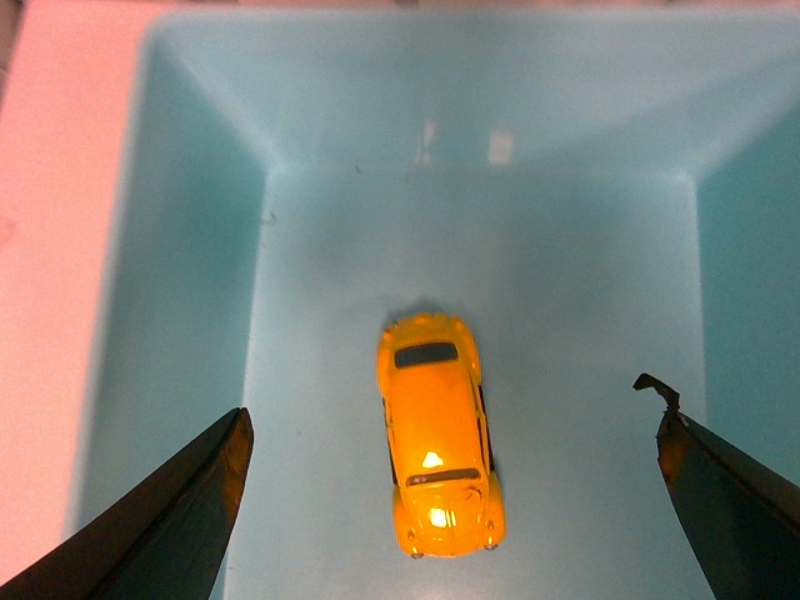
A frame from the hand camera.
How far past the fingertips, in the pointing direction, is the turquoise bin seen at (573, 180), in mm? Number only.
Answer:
165
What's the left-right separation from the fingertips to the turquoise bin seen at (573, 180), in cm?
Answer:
7.7 to the right
